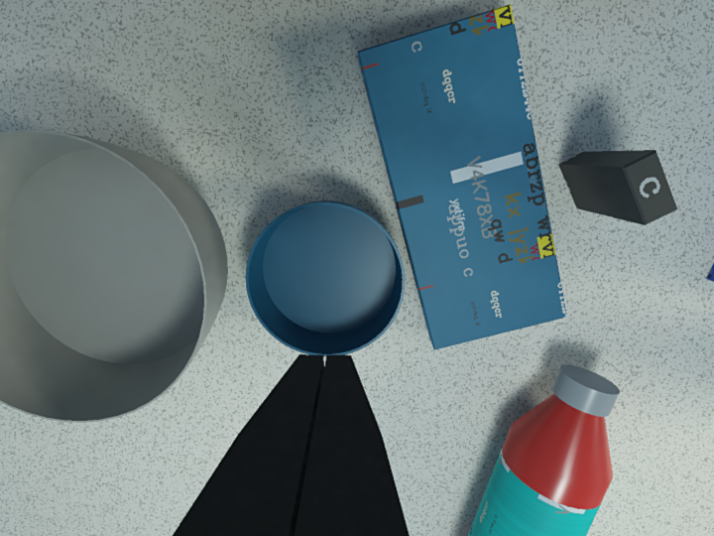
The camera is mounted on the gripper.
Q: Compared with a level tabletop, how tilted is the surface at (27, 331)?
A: approx. 81°
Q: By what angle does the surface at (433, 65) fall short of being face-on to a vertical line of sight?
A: approx. 0°
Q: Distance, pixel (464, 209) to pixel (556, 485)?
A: approx. 14.7 centimeters
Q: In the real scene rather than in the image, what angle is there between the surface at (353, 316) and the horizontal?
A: approx. 0°
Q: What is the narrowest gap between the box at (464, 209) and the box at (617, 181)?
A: approx. 1.7 centimeters
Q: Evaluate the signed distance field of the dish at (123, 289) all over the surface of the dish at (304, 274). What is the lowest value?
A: approx. 1.4 centimeters
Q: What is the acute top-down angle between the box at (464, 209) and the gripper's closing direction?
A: approx. 74°
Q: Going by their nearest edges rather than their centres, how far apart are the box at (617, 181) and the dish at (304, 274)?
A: approx. 9.6 centimeters
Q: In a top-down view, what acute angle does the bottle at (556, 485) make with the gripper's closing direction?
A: approx. 76°
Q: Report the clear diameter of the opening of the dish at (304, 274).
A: approx. 7.8 centimeters
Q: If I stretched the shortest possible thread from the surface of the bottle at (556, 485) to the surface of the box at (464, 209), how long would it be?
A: approx. 2.7 centimeters
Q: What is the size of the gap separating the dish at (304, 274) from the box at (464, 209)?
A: approx. 0.5 centimeters
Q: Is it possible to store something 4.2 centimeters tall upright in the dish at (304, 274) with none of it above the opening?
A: no
